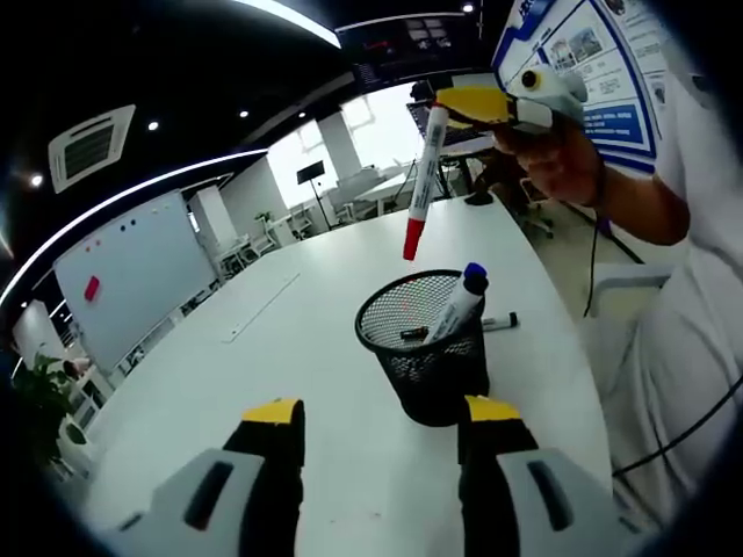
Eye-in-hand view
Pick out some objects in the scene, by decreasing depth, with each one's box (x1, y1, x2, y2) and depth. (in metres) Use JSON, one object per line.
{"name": "white chair", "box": [289, 204, 312, 240], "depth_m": 4.944}
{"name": "white chair", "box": [250, 217, 280, 258], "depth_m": 3.860}
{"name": "black marker", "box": [482, 312, 519, 332], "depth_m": 0.251}
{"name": "black marker", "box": [399, 326, 428, 341], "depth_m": 0.210}
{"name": "black mesh pen holder", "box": [355, 269, 489, 426], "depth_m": 0.146}

